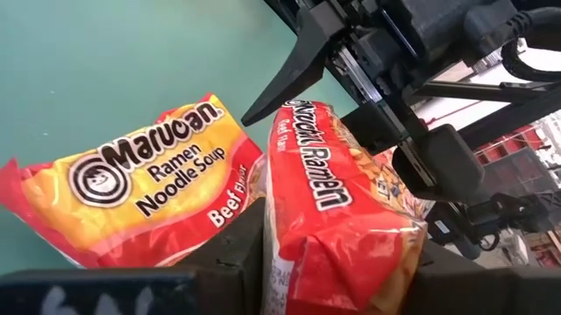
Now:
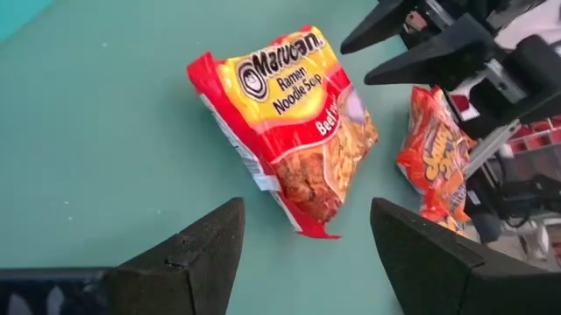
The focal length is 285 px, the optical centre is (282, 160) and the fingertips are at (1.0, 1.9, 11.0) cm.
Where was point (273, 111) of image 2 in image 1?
[137, 214]
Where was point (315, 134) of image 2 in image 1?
[204, 229]
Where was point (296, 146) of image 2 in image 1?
[171, 255]
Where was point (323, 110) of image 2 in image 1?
[222, 193]
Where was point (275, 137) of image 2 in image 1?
[133, 252]
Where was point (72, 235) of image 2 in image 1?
out of view
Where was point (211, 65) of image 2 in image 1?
[16, 177]
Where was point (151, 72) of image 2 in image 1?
out of view
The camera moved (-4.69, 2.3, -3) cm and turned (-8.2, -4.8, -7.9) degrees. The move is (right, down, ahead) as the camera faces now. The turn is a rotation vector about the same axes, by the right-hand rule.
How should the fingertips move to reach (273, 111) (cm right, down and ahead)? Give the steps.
Same point in image 1: (137, 214)
Lens distortion: small
With the camera's turn undone = (137, 214) rotated by (8.2, 4.8, 7.9) degrees = (164, 154)
Parallax in x = 164 - 273 = -109 px
Pixels from centre = 164 - 282 = -118 px
Depth = (focal length × move right - pixels from centre × move ahead) / parallax = (285 × (-4.69) - (-118) × (-3)) / (-109) = (-1336.65 - 354) / (-109) = -1690.65 / (-109) = 15.5 cm
Right of the camera = (x - centre x) × depth / focal length = (273 - 282) × 15.5 / 285 = -0.5 cm
Down from the camera = (y - centre y) × depth / focal length = (111 - 160) × 15.5 / 285 = -2.7 cm
From the fingertips = (right, down, depth) - fingertips = (-0.5, -2.7, 15.5) - (1.0, 1.9, 11.0) = (-1.5, -4.6, 4.5) cm
Between the fingers? no
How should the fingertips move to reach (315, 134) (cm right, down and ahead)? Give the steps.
Same point in image 1: (204, 229)
Lens distortion: small
With the camera's turn undone = (204, 229) rotated by (8.2, 4.8, 7.9) degrees = (225, 177)
Parallax in x = 225 - 315 = -90 px
Pixels from centre = 225 - 282 = -57 px
Depth = (focal length × move right - pixels from centre × move ahead) / parallax = (285 × (-4.69) - (-57) × (-3)) / (-90) = (-1336.65 - 171) / (-90) = -1507.65 / (-90) = 16.8 cm
Right of the camera = (x - centre x) × depth / focal length = (315 - 282) × 16.8 / 285 = 1.9 cm
Down from the camera = (y - centre y) × depth / focal length = (134 - 160) × 16.8 / 285 = -1.5 cm
From the fingertips = (right, down, depth) - fingertips = (1.9, -1.5, 16.8) - (1.0, 1.9, 11.0) = (0.9, -3.4, 5.8) cm
Between the fingers? no
